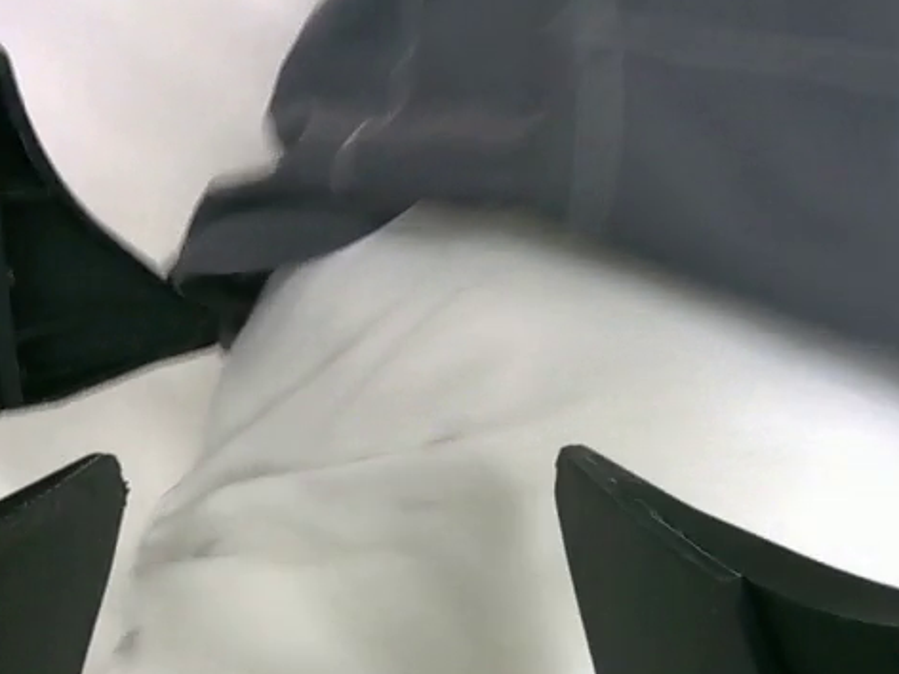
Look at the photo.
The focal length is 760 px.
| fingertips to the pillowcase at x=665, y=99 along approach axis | 0.10 m |
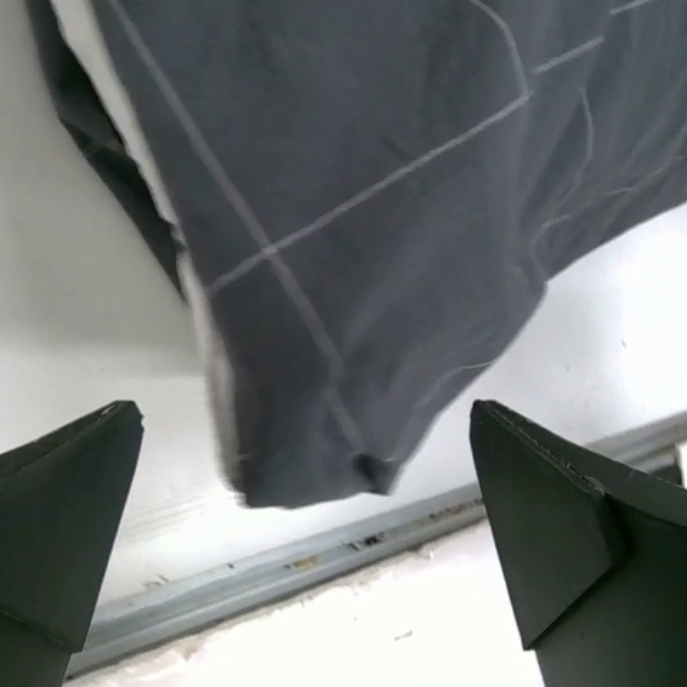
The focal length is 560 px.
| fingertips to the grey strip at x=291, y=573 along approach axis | 0.03 m |
